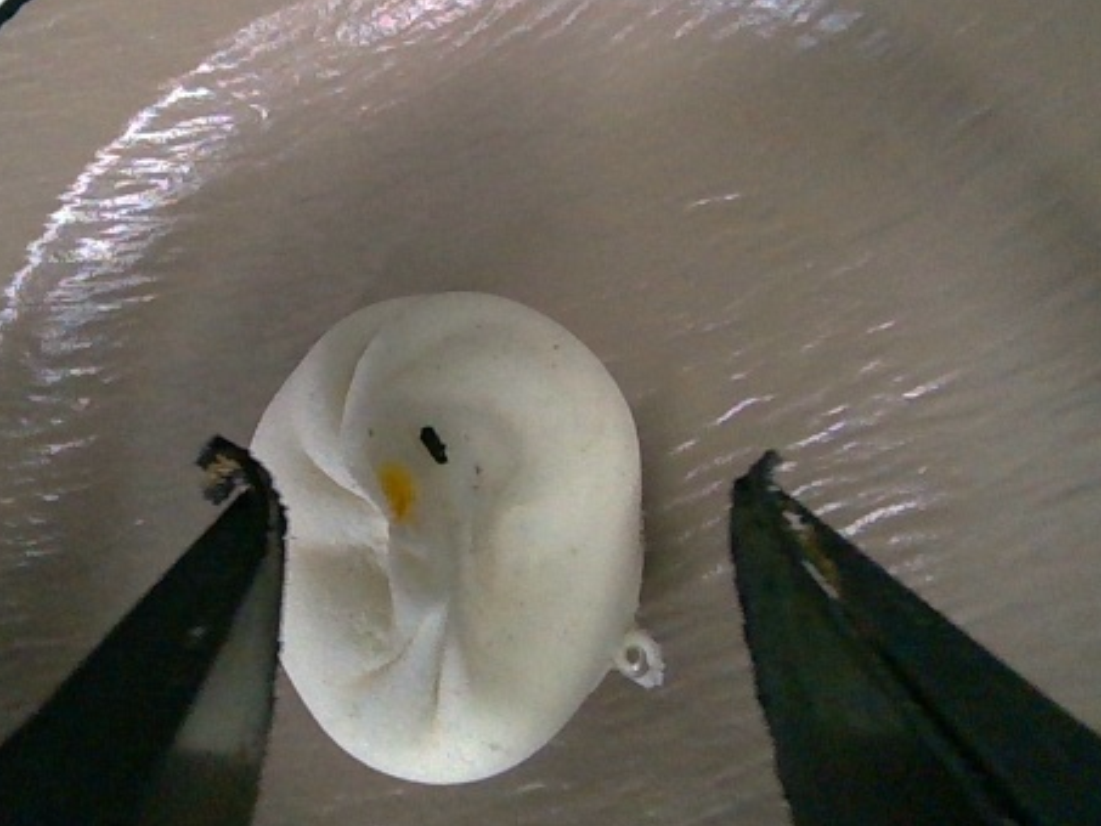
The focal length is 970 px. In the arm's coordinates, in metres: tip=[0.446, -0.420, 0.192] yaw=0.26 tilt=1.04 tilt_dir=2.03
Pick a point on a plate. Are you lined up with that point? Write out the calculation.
Plate: at (769, 66)
Where the gripper would land, going straight down: (515, 533)
Gap right in the picture ≈ 0.038 m
Gap up in the picture ≈ 0.068 m
Picture right, in the arm's axes = (cos(yaw), sin(yaw)) = (cos(0.26), sin(0.26)) = (0.966, 0.257)
Picture up, in the arm's axes = (-sin(yaw), cos(yaw)) = (-0.257, 0.966)
Move = gap right × picture right + gap up × picture up = 0.038 × (0.966, 0.257) + 0.068 × (-0.257, 0.966) = (0.019, 0.075) m
Target = tip + move = (0.446, -0.420) + (0.019, 0.075) = (0.465, -0.345) m
Distance to move = √(0.019² + 0.075²) = 0.077 m
Lined up (within 0.02 m)? 0.077 ≥ 0.02, so no
